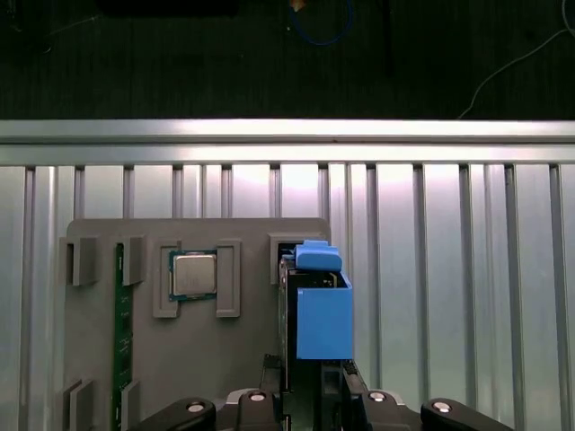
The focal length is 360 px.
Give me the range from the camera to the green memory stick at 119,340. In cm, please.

~25.4 cm

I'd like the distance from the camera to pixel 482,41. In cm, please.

~114.7 cm

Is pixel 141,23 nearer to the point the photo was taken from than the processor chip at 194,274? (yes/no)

no

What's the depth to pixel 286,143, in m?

~0.292 m

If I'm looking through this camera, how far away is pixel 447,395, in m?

~0.284 m

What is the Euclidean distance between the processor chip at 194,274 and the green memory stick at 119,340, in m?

~0.070 m

